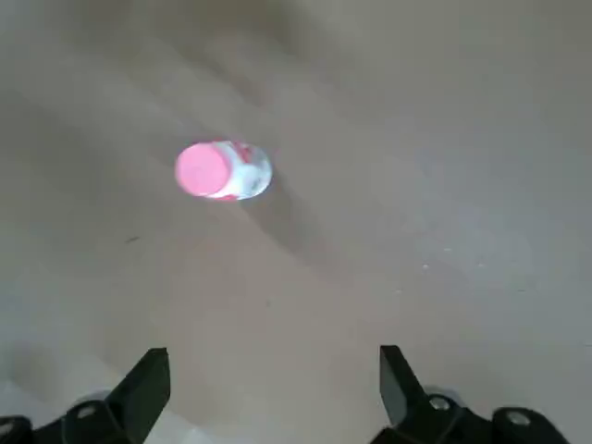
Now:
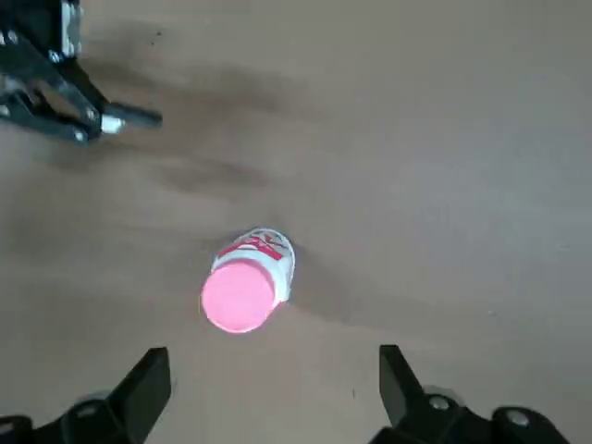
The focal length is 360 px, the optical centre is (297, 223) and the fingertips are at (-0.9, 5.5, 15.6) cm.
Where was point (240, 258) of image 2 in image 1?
[212, 144]
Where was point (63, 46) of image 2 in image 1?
out of view
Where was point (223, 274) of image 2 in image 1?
[196, 149]
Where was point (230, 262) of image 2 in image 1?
[205, 144]
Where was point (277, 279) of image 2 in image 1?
[237, 174]
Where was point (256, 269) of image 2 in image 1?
[220, 156]
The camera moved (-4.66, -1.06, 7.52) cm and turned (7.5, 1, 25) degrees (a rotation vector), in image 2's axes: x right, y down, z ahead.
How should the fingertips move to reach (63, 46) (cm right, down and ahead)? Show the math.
Match in image 1: out of view, so can't triangulate
Depth ≈ 23.7 cm
Right of the camera ≈ -15.6 cm
Down from the camera ≈ -11.8 cm
From the fingertips = (right, down, depth) - fingertips = (-15.6, -11.8, 23.7) - (-0.9, 5.5, 15.6) = (-14.7, -17.3, 8.1) cm
Between the fingers? no
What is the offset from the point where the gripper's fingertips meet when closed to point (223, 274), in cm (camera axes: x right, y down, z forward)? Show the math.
Match in image 1: (196, 149)
Lens distortion: small
Without the rotation = (196, 149) rotated by (-7.5, -1, -25) degrees = (179, 246)
Parallax in x = 179 - 223 = -44 px
Pixels from centre = 179 - 297 = -118 px
Depth = (focal length · move right - pixels from centre · move ahead) / parallax = (360 · (-4.66) - (-118) · 7.52) / (-44) = (-1677.6 - (-887.36)) / (-44) = -790.24 / (-44) = 18.0 cm
Right of the camera = (x - centre x) · depth / focal length = (223 - 297) · 18.0 / 360 = -3.7 cm
Down from the camera = (y - centre y) · depth / focal length = (274 - 223) · 18.0 / 360 = 2.5 cm
From the fingertips = (right, down, depth) - fingertips = (-3.7, 2.5, 18.0) - (-0.9, 5.5, 15.6) = (-2.8, -3.0, 2.4) cm
Between the fingers? no
